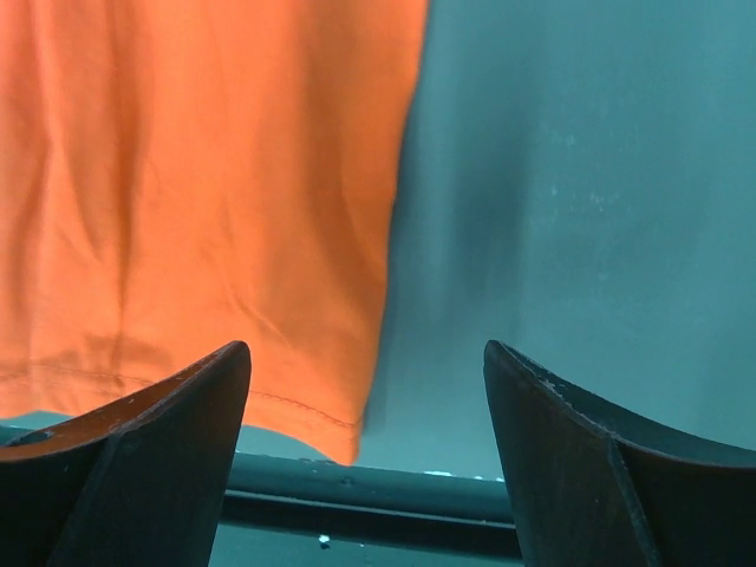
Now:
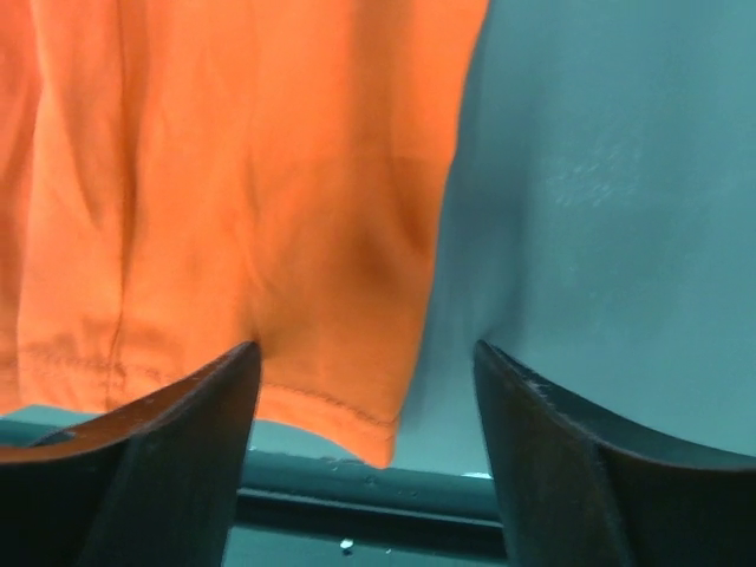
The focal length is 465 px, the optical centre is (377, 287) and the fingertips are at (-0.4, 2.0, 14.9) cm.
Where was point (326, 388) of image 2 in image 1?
[297, 395]
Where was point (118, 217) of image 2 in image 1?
[116, 249]
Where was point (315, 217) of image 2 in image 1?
[280, 247]
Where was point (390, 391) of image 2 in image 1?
[351, 396]
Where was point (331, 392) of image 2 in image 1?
[301, 398]
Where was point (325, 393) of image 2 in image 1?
[296, 400]
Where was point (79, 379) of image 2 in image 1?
[82, 389]
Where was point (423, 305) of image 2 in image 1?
[377, 319]
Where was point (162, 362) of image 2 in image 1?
[154, 373]
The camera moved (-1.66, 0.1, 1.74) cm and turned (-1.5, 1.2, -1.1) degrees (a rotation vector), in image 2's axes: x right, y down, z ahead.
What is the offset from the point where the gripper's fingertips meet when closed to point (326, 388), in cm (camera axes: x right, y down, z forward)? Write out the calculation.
In image 1: (297, 395)
Lens distortion: small
Corrected for the turn = (297, 395) rotated by (1.5, -1.2, 1.1) degrees = (285, 381)
Shift in x = 285 - 326 = -41 px
Pixels from centre = 285 - 377 = -92 px
Depth = (focal length * move right - pixels from centre * move ahead) / shift = (465 * (-1.66) - (-92) * 1.74) / (-41) = (-771.9 - (-160.08)) / (-41) = -611.82 / (-41) = 14.9 cm
Right of the camera = (x - centre x) * depth / focal length = (326 - 377) * 14.9 / 465 = -1.6 cm
Down from the camera = (y - centre y) * depth / focal length = (388 - 287) * 14.9 / 465 = 3.2 cm
From the fingertips = (right, down, depth) - fingertips = (-1.6, 3.2, 14.9) - (-0.4, 2.0, 14.9) = (-1.2, 1.2, 0.0) cm
Is that point where the fingertips would close? yes
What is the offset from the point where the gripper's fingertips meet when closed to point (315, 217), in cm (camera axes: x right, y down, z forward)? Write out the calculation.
In image 1: (280, 247)
Lens distortion: small
Corrected for the turn = (280, 247) rotated by (1.5, -1.2, 1.1) degrees = (270, 233)
Shift in x = 270 - 315 = -45 px
Pixels from centre = 270 - 377 = -107 px
Depth = (focal length * move right - pixels from centre * move ahead) / shift = (465 * (-1.66) - (-107) * 1.74) / (-45) = (-771.9 - (-186.18)) / (-45) = -585.72 / (-45) = 13.0 cm
Right of the camera = (x - centre x) * depth / focal length = (315 - 377) * 13.0 / 465 = -1.7 cm
Down from the camera = (y - centre y) * depth / focal length = (217 - 287) * 13.0 / 465 = -2.0 cm
From the fingertips = (right, down, depth) - fingertips = (-1.7, -2.0, 13.0) - (-0.4, 2.0, 14.9) = (-1.3, -4.0, -1.9) cm
Is that point where the fingertips would close? no
